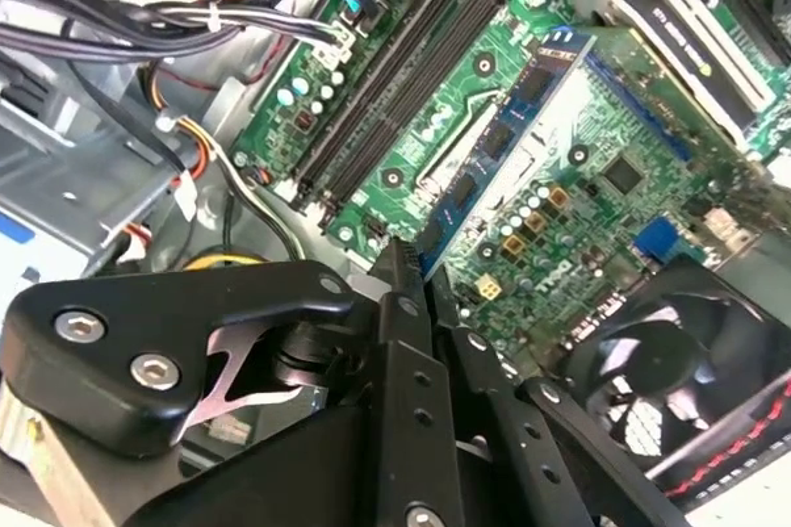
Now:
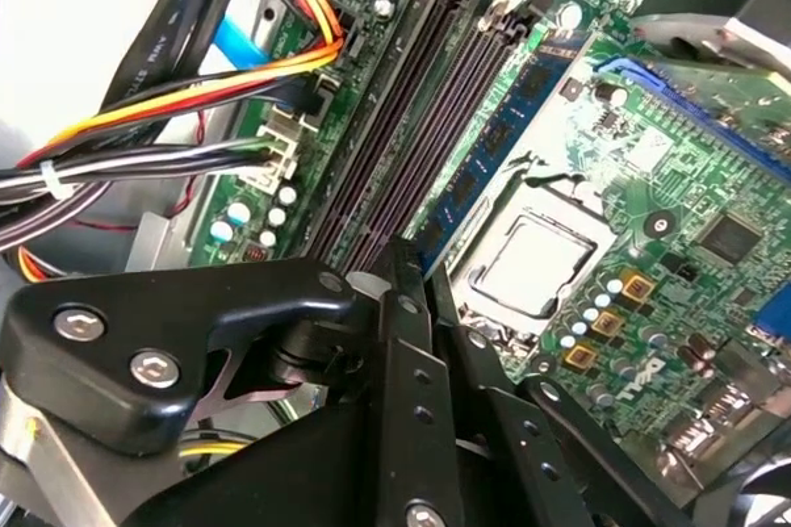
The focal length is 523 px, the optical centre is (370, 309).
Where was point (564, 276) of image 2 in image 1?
[511, 180]
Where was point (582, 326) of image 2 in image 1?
[518, 220]
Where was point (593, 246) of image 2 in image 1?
[532, 160]
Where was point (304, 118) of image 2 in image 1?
[361, 24]
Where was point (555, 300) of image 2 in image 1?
[502, 197]
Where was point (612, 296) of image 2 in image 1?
[541, 200]
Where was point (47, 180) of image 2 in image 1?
[212, 14]
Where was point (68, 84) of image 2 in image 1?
out of view
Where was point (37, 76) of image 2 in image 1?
out of view
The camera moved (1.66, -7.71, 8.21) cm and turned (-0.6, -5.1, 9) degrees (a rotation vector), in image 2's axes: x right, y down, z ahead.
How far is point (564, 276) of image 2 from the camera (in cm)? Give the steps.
In image 1: (511, 180)
Lens distortion: small
Corrected for the turn = (511, 180) rotated by (0.6, 5.1, -9) degrees = (539, 146)
Shift in y = 146 - 276 = -130 px
Pixels from centre = 146 - 309 = -163 px
Depth = (focal length * move down - pixels from centre * move ahead) / shift = (523 * (-7.71) - (-163) * 8.21) / (-130) = (-4032.33 - (-1338.23)) / (-130) = -2694.1 / (-130) = 20.7 cm
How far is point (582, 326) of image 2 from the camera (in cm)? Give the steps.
In image 1: (518, 220)
Lens distortion: small
Corrected for the turn = (518, 220) rotated by (0.6, 5.1, -9) degrees = (553, 185)
Shift in y = 185 - 326 = -141 px
Pixels from centre = 185 - 309 = -124 px
Depth = (focal length * move down - pixels from centre * move ahead) / shift = (523 * (-7.71) - (-124) * 8.21) / (-141) = (-4032.33 - (-1018.04)) / (-141) = -3014.29 / (-141) = 21.4 cm
